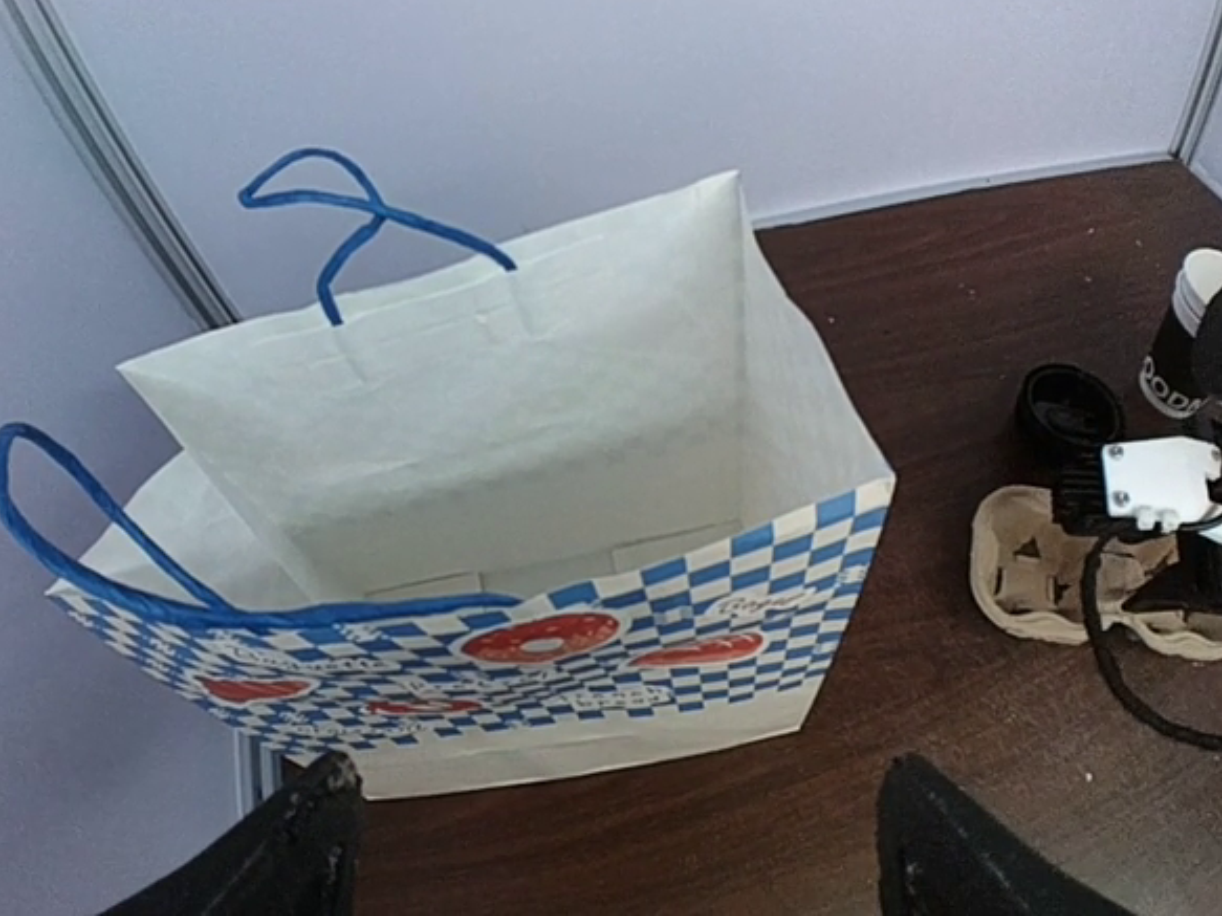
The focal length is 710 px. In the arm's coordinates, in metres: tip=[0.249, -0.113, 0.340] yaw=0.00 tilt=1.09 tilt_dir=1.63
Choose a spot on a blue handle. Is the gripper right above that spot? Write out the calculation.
Blue handle: pixel (397, 219)
Spot straight below the gripper: (692, 874)
Offset right in the picture ≈ -0.079 m
Offset up in the picture ≈ 0.180 m
Picture right, in the arm's axes = (cos(yaw), sin(yaw)) = (cos(0.00), sin(0.00)) = (1.000, 0.000)
Picture up, in the arm's axes = (-sin(yaw), cos(yaw)) = (0.000, 1.000)
Move = offset right × picture right + offset up × picture up = -0.079 × (1.000, 0.000) + 0.180 × (0.000, 1.000) = (-0.079, 0.180) m
Goal = tip + move = (0.249, -0.113) + (-0.079, 0.180) = (0.170, 0.067) m
Length of the move = √((-0.079)² + 0.180²) = 0.197 m
Lined up (within 0.02 m)? 0.197 ≥ 0.02, so no
